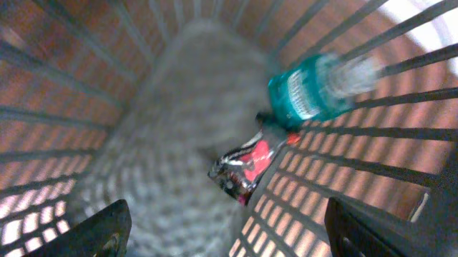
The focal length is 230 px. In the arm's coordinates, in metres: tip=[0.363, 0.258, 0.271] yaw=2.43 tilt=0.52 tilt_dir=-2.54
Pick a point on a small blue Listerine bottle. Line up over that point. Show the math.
Small blue Listerine bottle: at (313, 90)
Where the gripper would land: (203, 159)
Offset right in the picture ≈ 0.106 m
Offset up in the picture ≈ 0.081 m
Picture right, in the arm's axes = (cos(yaw), sin(yaw)) = (cos(2.43), sin(2.43)) = (-0.757, 0.653)
Picture up, in the arm's axes = (-sin(yaw), cos(yaw)) = (-0.653, -0.757)
Move = offset right · picture right + offset up · picture up = 0.106 · (-0.757, 0.653) + 0.081 · (-0.653, -0.757) = (-0.133, 0.008) m
Goal = tip + move = (0.363, 0.258) + (-0.133, 0.008) = (0.230, 0.266) m
Distance to move = √((-0.133)² + 0.008²) = 0.133 m
Lined up before moving (within 0.02 m)? 0.133 ≥ 0.02, so no
